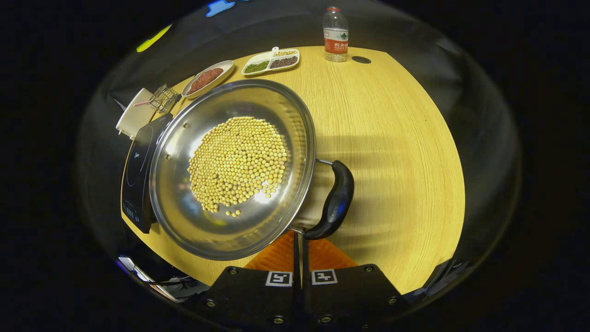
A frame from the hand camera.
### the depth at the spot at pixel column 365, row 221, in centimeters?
Close to 17 centimeters.

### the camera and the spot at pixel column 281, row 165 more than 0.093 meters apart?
Yes

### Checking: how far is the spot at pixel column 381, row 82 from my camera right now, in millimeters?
It's about 235 millimeters away.

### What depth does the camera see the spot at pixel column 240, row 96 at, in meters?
About 0.21 meters from the camera.

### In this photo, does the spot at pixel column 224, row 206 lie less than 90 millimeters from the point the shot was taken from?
No

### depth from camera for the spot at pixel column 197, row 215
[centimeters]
Around 19 centimeters.

